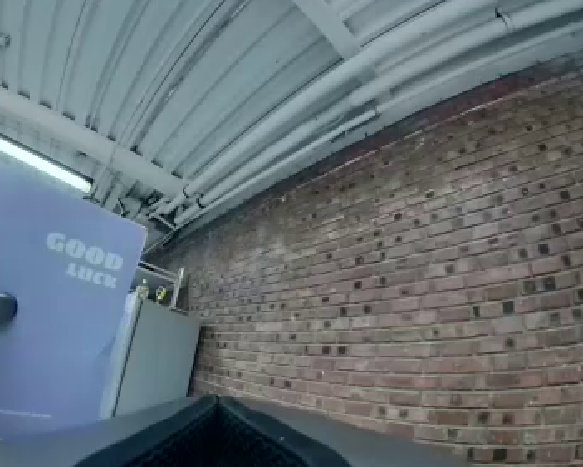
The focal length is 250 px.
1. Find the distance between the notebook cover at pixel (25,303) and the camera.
134 millimetres
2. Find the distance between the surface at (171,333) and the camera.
1450 millimetres
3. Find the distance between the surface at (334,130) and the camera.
1523 millimetres
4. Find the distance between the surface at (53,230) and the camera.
160 millimetres
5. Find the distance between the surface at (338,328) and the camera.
1125 millimetres
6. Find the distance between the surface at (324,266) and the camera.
1339 millimetres
